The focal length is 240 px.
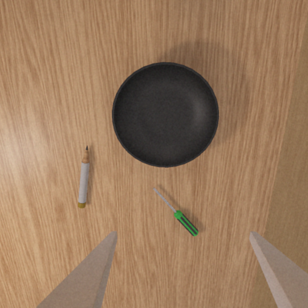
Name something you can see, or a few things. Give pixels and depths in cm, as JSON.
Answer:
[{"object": "bowl", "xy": [165, 114], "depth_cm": 38.0}, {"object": "screwdriver", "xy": [181, 217], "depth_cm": 43.8}, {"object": "marker", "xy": [84, 179], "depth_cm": 41.8}]

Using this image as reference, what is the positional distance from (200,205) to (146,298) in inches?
10.41

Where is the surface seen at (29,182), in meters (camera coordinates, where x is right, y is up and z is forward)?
(-0.218, -0.051, 0.439)

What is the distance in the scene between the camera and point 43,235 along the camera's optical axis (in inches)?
19.00

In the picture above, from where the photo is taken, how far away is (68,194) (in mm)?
446

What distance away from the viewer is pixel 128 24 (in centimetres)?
33.8

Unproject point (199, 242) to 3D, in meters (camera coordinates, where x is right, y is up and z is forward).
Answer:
(0.092, -0.176, 0.478)

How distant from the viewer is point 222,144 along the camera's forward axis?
0.399 metres

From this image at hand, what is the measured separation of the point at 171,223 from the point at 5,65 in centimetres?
37.4

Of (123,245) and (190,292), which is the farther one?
(190,292)

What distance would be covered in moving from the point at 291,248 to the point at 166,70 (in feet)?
4.404

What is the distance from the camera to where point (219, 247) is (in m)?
0.481

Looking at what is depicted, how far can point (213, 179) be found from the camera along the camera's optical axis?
42.4 centimetres

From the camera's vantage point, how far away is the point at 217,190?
1.419 feet

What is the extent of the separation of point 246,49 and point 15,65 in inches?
13.21

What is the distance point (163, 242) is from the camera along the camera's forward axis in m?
0.480
